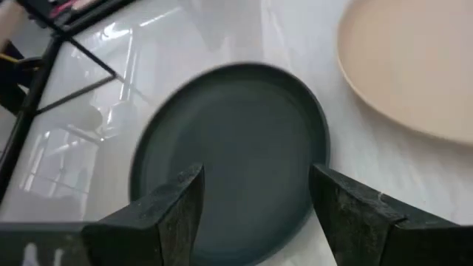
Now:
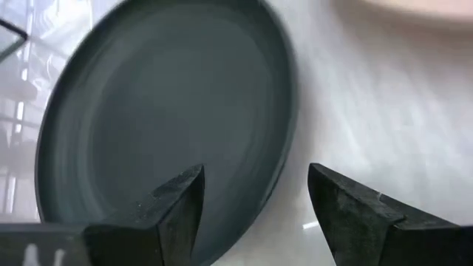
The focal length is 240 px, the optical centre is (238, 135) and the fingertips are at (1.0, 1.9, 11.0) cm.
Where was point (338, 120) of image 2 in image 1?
[354, 178]
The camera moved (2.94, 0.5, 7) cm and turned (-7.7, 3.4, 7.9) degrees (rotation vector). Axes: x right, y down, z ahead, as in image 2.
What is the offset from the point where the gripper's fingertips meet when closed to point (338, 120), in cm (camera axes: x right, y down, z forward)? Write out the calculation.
Same point in image 1: (354, 178)
Lens distortion: small, but the shift is too small to rely on once the turn is undone
Estimated depth ≈ 13.9 cm
Right of the camera = (x - centre x) · depth / focal length = (338 - 238) · 13.9 / 240 = 5.8 cm
Down from the camera = (y - centre y) · depth / focal length = (120 - 135) · 13.9 / 240 = -0.9 cm
Offset = (right, down, depth) - fingertips = (5.8, -0.9, 13.9) - (1.0, 1.9, 11.0) = (4.8, -2.8, 2.9) cm
Would closing now pinch that exact spot? no
